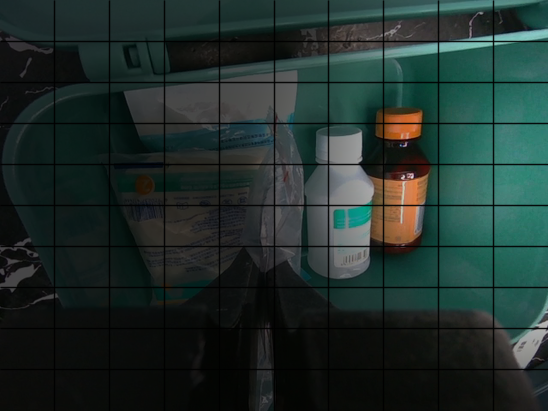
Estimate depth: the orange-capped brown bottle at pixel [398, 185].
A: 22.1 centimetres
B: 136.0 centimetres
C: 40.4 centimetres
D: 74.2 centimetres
A
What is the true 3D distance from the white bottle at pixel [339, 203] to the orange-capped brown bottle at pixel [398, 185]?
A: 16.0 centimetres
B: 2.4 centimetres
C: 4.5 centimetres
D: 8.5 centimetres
C
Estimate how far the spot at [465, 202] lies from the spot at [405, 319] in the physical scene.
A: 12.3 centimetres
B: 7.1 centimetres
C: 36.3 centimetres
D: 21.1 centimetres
D
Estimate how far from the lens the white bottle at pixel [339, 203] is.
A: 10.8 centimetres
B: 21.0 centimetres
B
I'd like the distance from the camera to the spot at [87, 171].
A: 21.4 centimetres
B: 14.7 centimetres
B
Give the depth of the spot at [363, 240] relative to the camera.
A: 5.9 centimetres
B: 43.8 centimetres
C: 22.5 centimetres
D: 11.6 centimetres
C
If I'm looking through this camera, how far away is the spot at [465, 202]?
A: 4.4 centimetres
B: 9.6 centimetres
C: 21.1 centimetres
C
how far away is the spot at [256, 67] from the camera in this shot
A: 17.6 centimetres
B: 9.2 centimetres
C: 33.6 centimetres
B
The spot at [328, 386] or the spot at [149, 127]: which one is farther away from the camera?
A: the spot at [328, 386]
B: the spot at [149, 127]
B
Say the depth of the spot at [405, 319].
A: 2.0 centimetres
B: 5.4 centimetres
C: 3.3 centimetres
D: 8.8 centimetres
C
